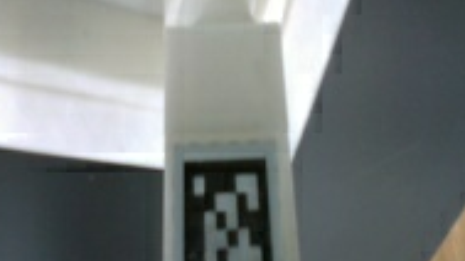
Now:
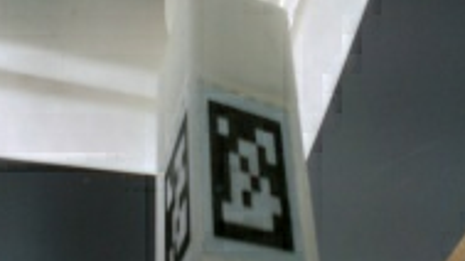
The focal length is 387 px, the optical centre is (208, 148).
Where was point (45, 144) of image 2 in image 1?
[62, 145]
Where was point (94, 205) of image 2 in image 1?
[101, 207]
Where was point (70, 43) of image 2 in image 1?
[85, 56]
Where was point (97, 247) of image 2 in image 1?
[103, 247]
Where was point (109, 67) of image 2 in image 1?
[119, 77]
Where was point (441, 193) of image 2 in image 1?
[421, 196]
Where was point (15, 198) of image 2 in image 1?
[29, 200]
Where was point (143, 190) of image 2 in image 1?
[146, 193]
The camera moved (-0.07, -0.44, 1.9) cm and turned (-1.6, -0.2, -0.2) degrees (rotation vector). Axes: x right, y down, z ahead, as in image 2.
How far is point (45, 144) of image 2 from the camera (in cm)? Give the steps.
Match in image 1: (62, 145)
Lens distortion: small
Corrected for the turn = (62, 145) rotated by (1.6, 0.2, 0.2) degrees = (63, 134)
Shift in x = 63 - 45 = 18 px
Pixels from centre = 63 - 208 = -145 px
Depth = (focal length * move right - pixels from centre * move ahead) / shift = (387 * (-0.07) - (-145) * 1.9) / 18 = (-27.09 - (-275.5)) / 18 = 248.41 / 18 = 13.8 cm
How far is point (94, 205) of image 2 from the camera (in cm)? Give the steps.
Match in image 1: (101, 207)
Lens distortion: small, but non-square pixels can throw off triangulation
Depth by eye: about 20.4 cm
